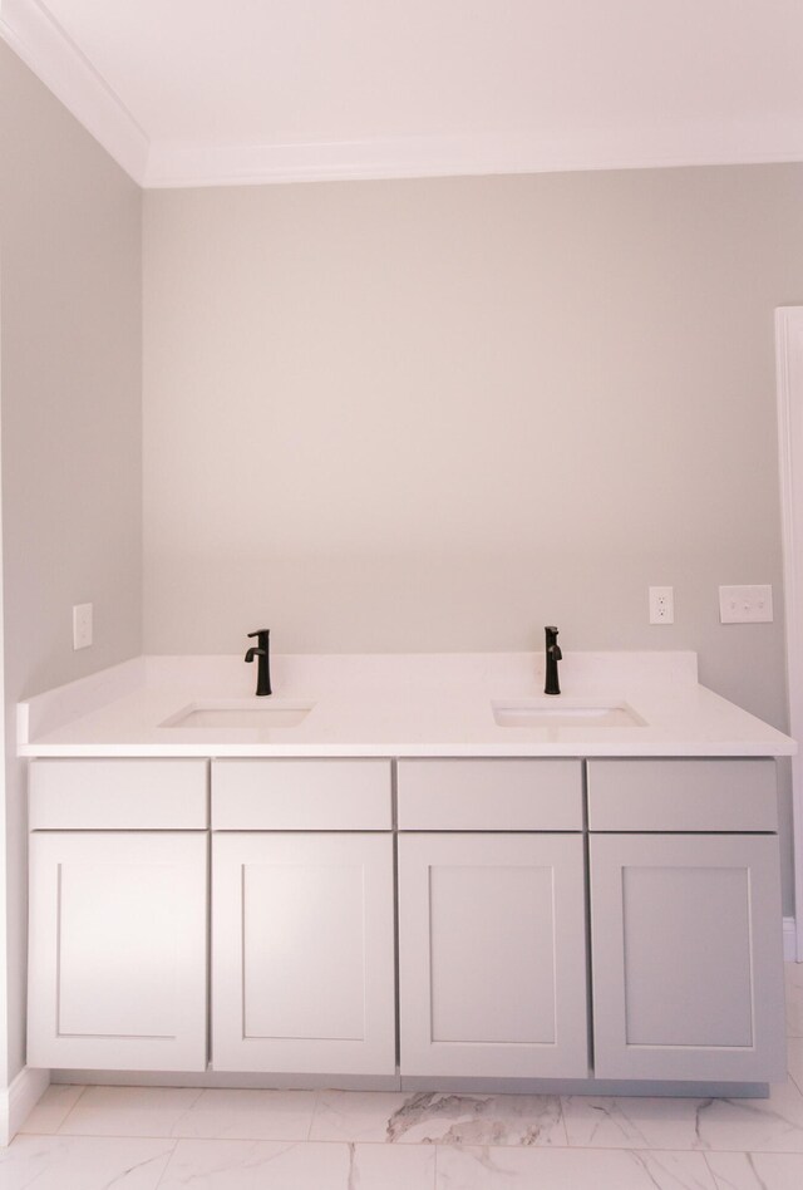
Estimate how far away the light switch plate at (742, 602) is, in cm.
228.7
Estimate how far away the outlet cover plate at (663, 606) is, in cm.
229.7
